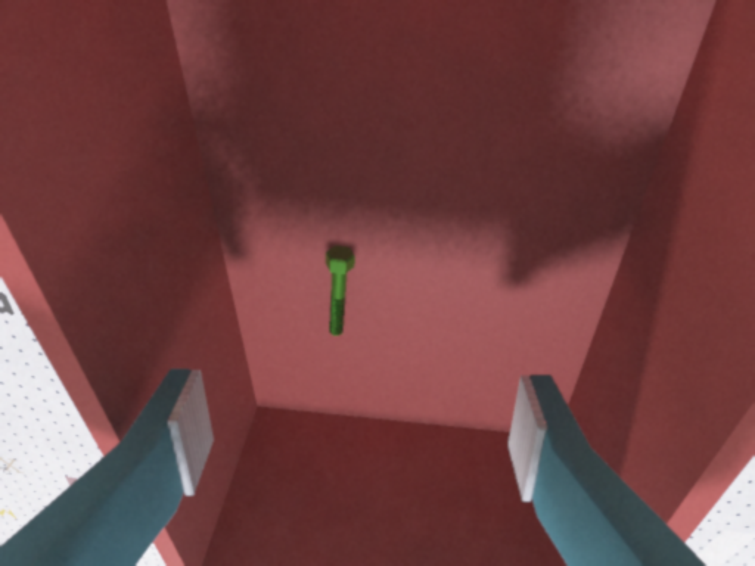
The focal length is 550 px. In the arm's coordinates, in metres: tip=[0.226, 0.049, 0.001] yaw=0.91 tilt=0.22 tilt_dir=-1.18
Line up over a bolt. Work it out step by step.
Bolt: pixel (339, 267)
Where the gripper would land: (385, 266)
Error right in the picture ~ -0.012 m
Error up in the picture ~ 0.004 m
Picture right, in the arm's axes = (cos(yaw), sin(yaw)) = (cos(0.91), sin(0.91)) = (0.614, 0.790)
Picture up, in the arm's axes = (-sin(yaw), cos(yaw)) = (-0.790, 0.614)
Move = error right * picture right + error up * picture up = -0.012 * (0.614, 0.790) + 0.004 * (-0.790, 0.614) = (-0.011, -0.007) m
Target = tip + move = (0.226, 0.049) + (-0.011, -0.007) = (0.215, 0.042) m
Length of the move = sqrt((-0.011)**2 + (-0.007)**2) = 0.013 m
Lined up before moving (within 0.02 m)? 0.013 < 0.02, so yes
